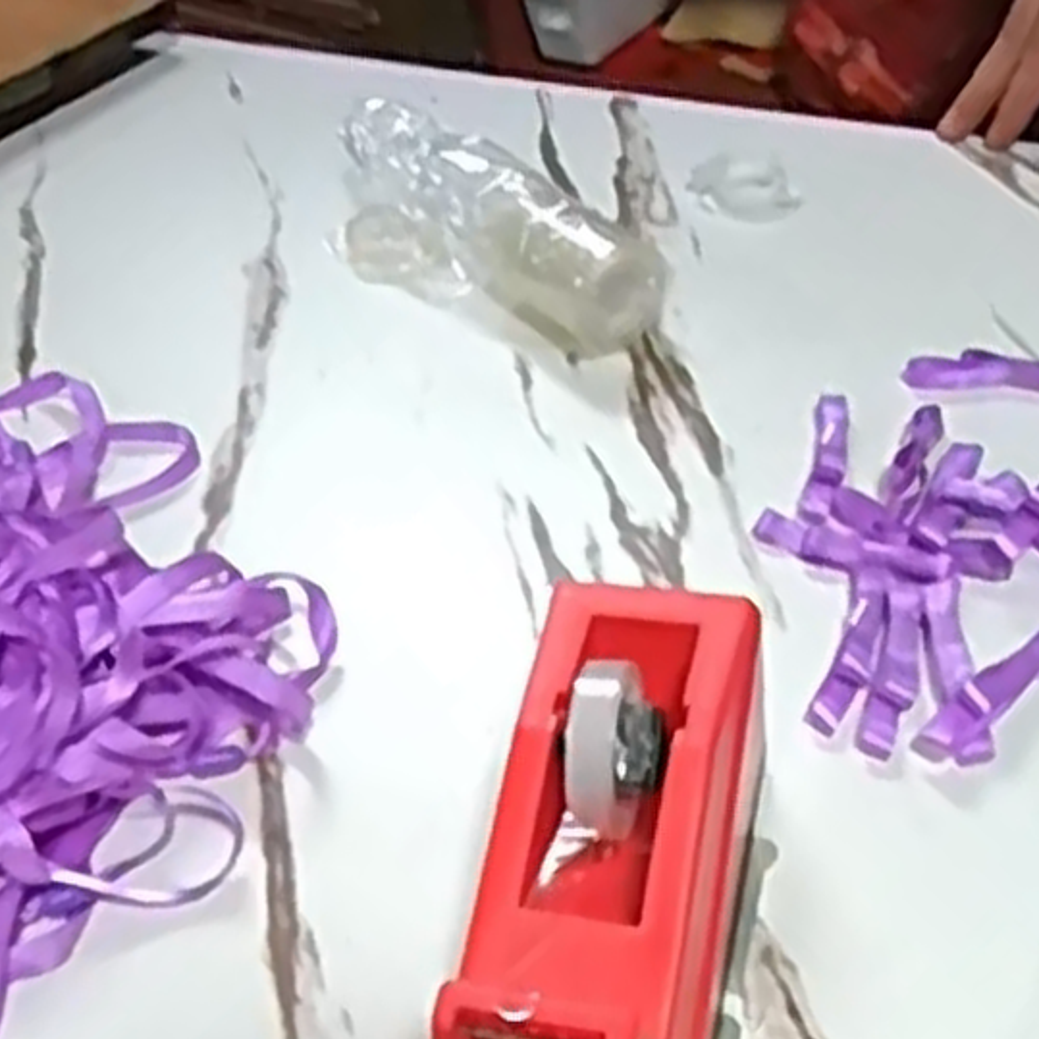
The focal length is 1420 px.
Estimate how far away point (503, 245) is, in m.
0.638
